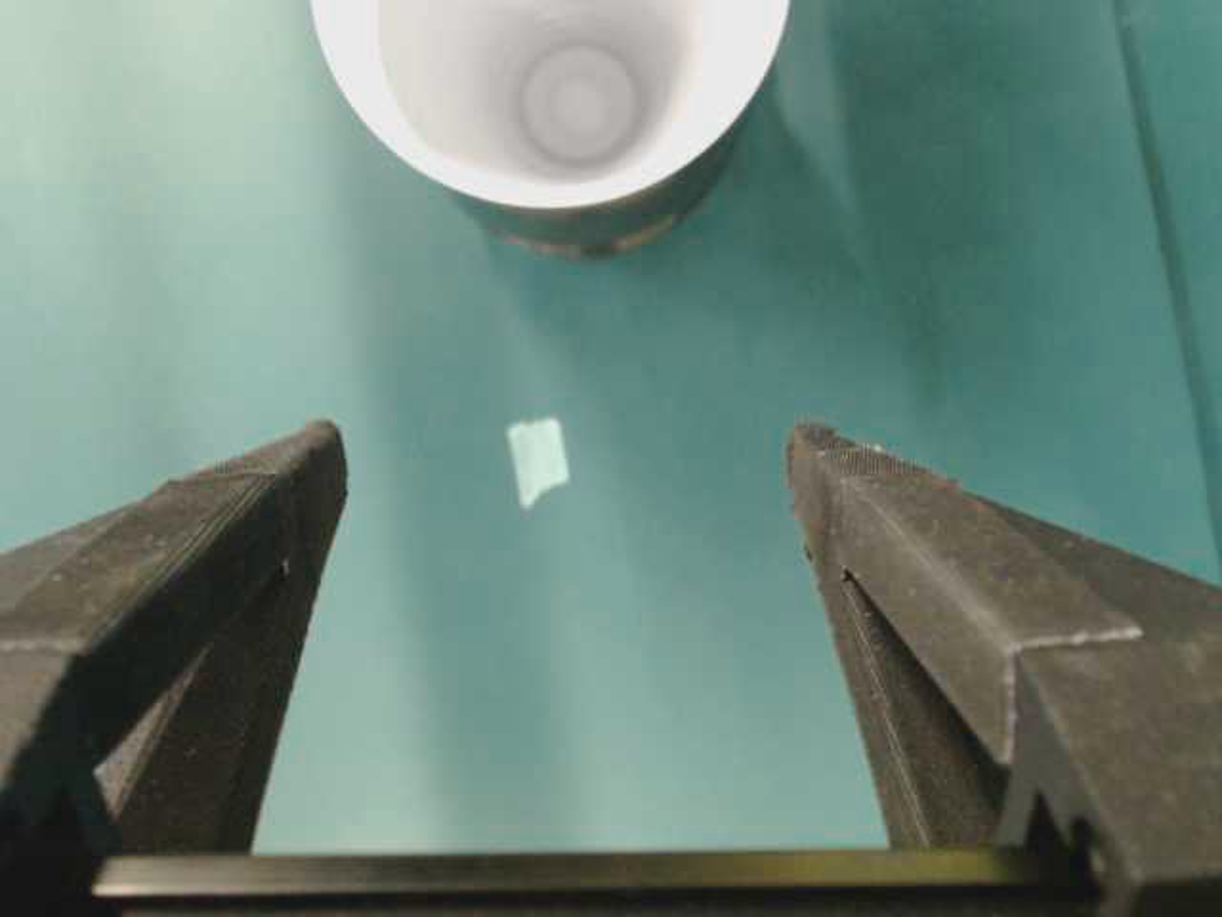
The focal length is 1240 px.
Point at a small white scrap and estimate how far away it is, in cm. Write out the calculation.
Position in the image: (537, 440)
Endpoints: (532, 422), (546, 491)
Apparent span = sqrt((546 - 532)^2 + (491 - 422)^2) = 70 px
Physical span ≈ 1.7 cm
Distance = focal length * physical span / apparent span = 1240 * 1.7 / 70 = 30.1 cm
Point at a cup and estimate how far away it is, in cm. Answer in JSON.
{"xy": [575, 119], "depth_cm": 28.4}
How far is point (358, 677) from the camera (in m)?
0.294
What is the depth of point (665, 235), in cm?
29.3
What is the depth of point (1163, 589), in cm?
9.4
